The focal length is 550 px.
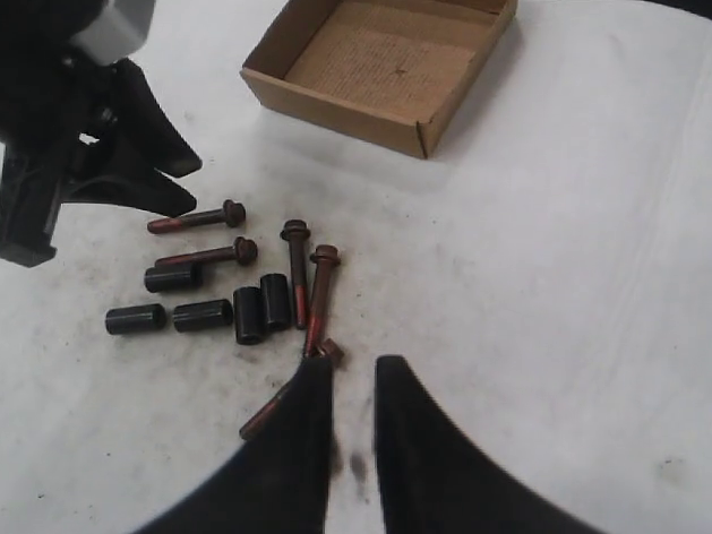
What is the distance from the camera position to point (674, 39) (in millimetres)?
379

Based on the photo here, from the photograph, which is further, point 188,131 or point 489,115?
point 188,131

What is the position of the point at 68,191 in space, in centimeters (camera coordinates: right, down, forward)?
(-13.4, -3.5, 25.9)

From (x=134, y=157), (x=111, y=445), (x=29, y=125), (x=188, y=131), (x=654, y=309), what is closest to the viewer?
(x=29, y=125)

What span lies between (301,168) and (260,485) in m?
0.347

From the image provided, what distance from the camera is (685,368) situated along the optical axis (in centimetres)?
29.1

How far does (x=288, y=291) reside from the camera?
359mm

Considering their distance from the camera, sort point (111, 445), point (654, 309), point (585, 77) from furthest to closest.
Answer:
point (585, 77), point (111, 445), point (654, 309)

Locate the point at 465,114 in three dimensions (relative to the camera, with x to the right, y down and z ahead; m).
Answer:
(0.078, -0.108, 0.391)

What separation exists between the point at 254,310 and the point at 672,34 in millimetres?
341

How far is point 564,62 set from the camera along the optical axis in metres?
0.391

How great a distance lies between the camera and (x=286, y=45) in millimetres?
437

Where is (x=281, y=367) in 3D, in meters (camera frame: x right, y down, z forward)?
(-0.045, 0.061, 0.341)

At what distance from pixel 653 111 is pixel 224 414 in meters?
0.331

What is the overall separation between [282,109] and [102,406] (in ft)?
0.797

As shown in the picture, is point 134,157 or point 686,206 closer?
point 134,157

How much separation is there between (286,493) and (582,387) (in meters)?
0.264

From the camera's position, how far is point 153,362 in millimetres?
361

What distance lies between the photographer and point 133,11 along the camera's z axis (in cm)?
20.5

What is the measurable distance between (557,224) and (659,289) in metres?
0.065

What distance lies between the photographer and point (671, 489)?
0.888ft

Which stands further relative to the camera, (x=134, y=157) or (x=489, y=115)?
(x=489, y=115)

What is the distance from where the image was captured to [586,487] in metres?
0.279
